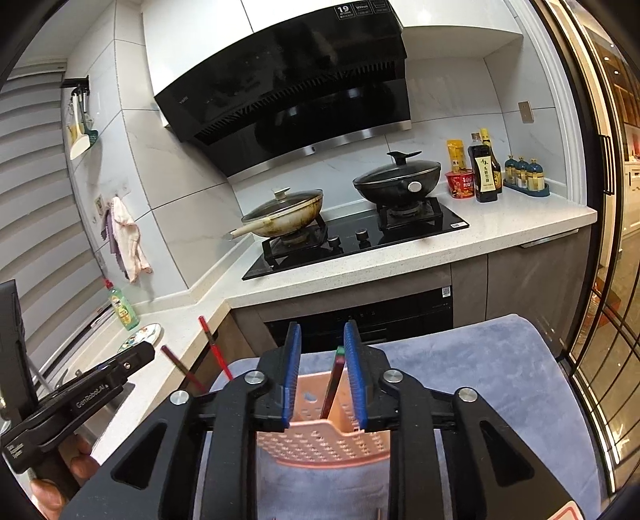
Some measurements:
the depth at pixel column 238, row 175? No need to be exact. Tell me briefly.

It's 1093 millimeters away.

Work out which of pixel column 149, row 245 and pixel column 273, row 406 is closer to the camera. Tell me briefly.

Pixel column 273, row 406 is in front.

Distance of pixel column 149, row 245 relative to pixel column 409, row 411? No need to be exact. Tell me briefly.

About 911 millimeters apart.

